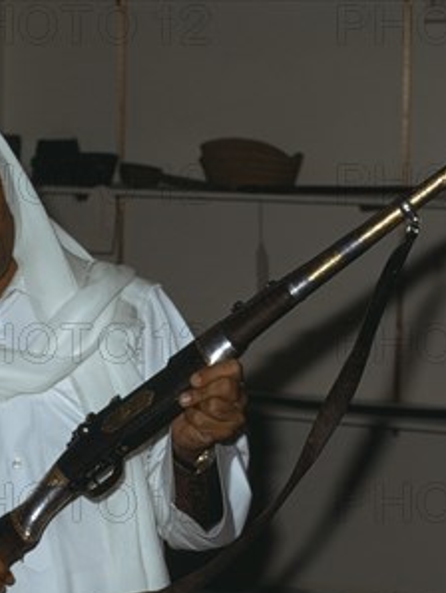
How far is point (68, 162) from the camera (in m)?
4.539
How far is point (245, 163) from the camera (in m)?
4.262
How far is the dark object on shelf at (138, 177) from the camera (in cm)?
442.2
